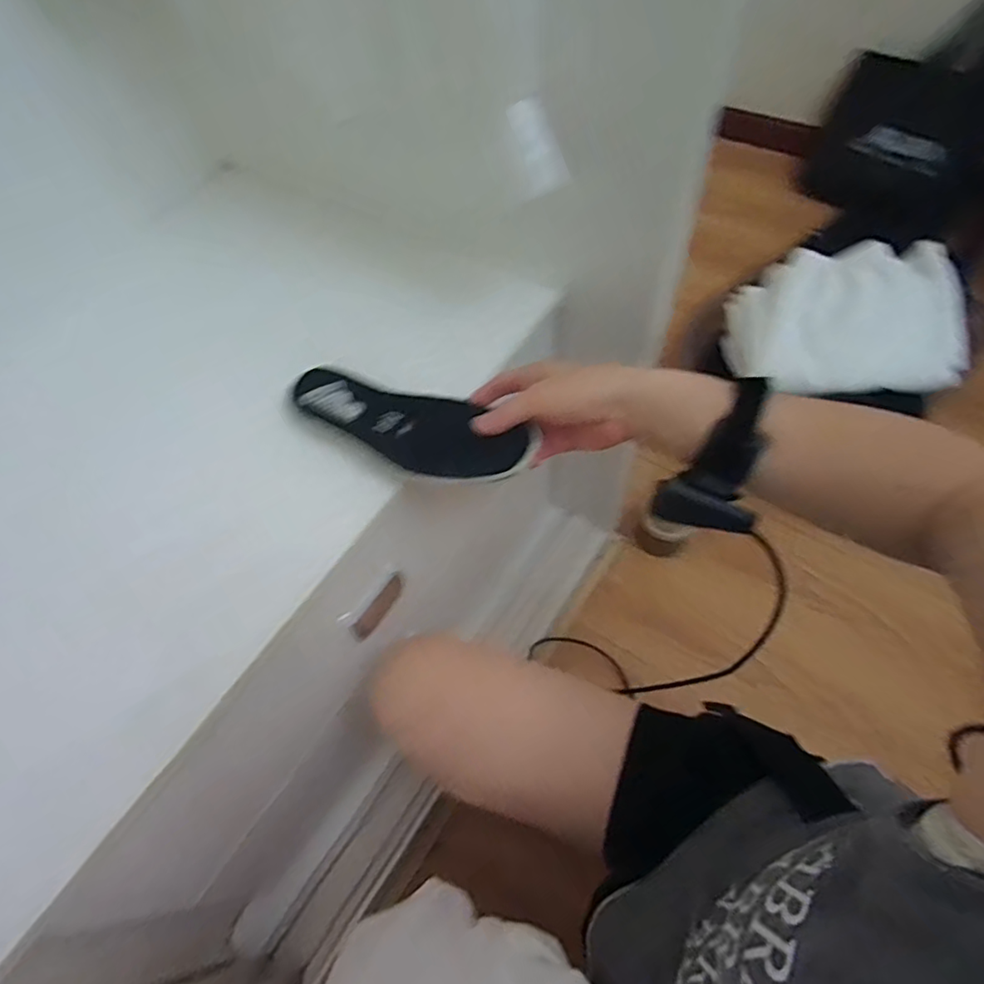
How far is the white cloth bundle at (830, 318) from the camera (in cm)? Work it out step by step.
Opposite edges: (724, 319), (967, 316)
Actual size ~ 39.7 cm
Apparent size = sqrt((967 - 724)**2 + (319 - 316)**2) = 243 px
Focal length ~ 600 px
Depth = focal length * actual size / apparent size = 600 * 39.7 / 243 = 98.0 cm
